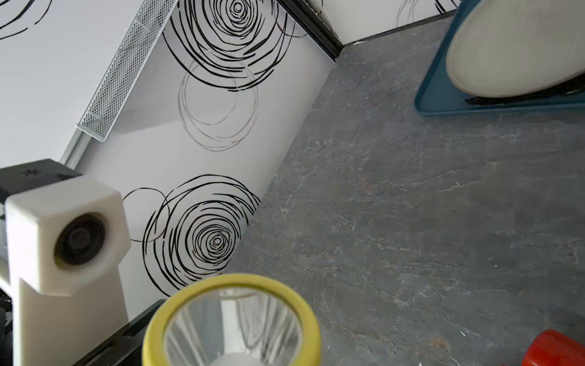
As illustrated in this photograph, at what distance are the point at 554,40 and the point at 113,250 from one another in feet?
1.613

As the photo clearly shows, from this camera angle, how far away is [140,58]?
57.2cm

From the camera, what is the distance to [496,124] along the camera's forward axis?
0.420m

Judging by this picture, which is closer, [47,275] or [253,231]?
[47,275]

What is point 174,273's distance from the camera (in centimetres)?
73.1

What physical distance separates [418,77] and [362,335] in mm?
388

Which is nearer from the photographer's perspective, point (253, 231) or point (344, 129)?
point (344, 129)

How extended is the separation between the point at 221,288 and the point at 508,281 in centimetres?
33.7

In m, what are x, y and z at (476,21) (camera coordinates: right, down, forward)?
(0.250, -0.205, 0.492)

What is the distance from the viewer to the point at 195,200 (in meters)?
0.734

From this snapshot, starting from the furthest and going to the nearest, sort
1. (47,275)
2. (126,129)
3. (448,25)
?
(126,129), (448,25), (47,275)

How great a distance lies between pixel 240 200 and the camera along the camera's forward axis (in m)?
0.790

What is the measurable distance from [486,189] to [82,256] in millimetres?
408

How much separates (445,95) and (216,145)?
470mm

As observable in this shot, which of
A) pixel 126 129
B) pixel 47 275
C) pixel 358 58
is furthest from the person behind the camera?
pixel 358 58

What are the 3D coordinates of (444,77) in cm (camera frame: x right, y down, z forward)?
(21.9, -14.2, 51.1)

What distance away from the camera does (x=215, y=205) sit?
0.760 meters

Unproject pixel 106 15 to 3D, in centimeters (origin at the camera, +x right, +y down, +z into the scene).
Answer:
(-35.7, -29.6, 58.8)

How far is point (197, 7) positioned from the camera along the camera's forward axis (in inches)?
26.76

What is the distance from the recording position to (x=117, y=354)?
0.120 metres

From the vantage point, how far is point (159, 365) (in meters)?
0.062

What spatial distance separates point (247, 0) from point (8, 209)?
751mm

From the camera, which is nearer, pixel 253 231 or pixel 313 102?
pixel 253 231
